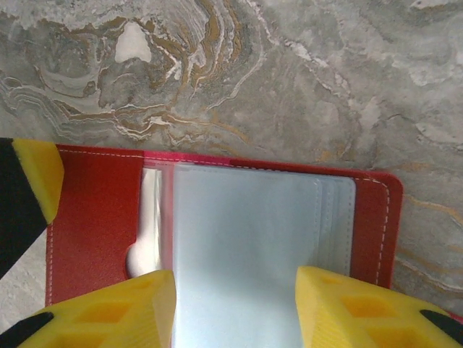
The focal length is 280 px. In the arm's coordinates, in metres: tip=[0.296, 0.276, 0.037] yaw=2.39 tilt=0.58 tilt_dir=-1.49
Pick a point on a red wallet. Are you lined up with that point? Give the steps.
Red wallet: pixel (94, 217)
Where the gripper would land: (253, 265)
Offset right in the image ≈ -0.080 m
Offset up in the image ≈ 0.013 m
Image right, in the arm's axes = (cos(yaw), sin(yaw)) = (cos(2.39), sin(2.39)) = (-0.731, 0.683)
Image up, in the arm's axes = (-sin(yaw), cos(yaw)) = (-0.683, -0.731)
Move = offset right × image right + offset up × image up = -0.080 × (-0.731, 0.683) + 0.013 × (-0.683, -0.731) = (0.050, -0.064) m
New position = tip + move = (0.296, 0.276) + (0.050, -0.064) = (0.346, 0.212) m
Distance to move = √(0.050² + (-0.064)²) = 0.081 m
Lined up (within 0.02 m)? 0.081 ≥ 0.02, so no
